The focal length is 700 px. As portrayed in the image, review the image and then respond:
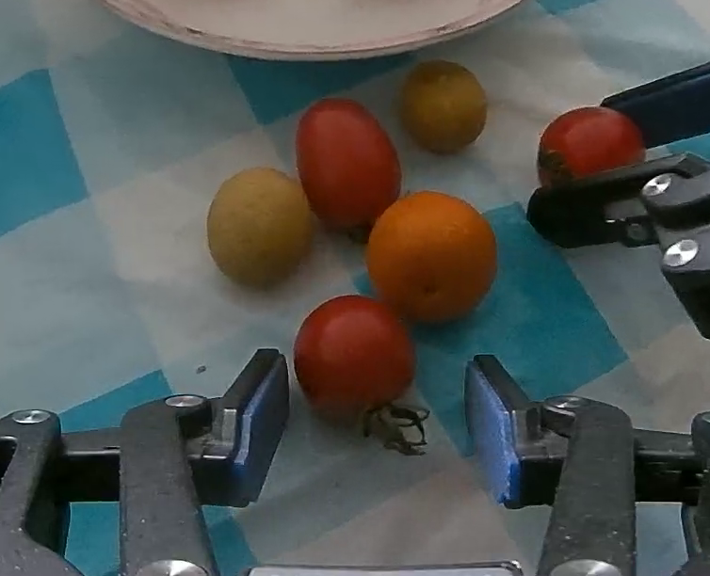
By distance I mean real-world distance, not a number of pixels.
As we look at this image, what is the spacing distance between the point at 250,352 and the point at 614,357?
9.6 centimetres

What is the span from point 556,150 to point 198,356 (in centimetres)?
10.7

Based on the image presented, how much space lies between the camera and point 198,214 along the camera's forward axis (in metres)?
0.19

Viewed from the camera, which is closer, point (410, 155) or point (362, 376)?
point (362, 376)

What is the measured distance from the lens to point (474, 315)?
0.18 metres

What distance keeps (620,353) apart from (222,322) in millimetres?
106

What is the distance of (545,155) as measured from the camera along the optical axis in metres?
0.18

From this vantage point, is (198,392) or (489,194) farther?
(489,194)

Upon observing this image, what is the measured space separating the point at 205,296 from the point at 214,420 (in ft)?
0.23

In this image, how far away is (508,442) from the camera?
112 mm

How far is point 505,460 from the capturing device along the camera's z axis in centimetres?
11.2

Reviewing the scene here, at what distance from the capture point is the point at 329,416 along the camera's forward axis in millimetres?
167

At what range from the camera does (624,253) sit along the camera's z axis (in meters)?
0.19

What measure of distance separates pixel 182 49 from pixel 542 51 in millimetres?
120

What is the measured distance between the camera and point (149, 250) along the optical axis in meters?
0.19

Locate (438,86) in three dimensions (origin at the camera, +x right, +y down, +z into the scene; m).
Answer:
(0.023, -0.056, 0.191)

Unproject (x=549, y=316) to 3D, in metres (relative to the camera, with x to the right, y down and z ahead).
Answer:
(0.052, 0.008, 0.185)

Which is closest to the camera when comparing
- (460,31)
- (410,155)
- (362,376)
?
(362,376)

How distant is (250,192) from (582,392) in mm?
99

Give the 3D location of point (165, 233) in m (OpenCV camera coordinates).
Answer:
(-0.052, -0.014, 0.189)

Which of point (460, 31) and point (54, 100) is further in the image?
point (54, 100)

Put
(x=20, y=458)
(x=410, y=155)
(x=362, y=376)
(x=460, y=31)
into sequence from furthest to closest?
1. (x=410, y=155)
2. (x=460, y=31)
3. (x=362, y=376)
4. (x=20, y=458)

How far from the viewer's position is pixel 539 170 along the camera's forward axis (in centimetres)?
18.7
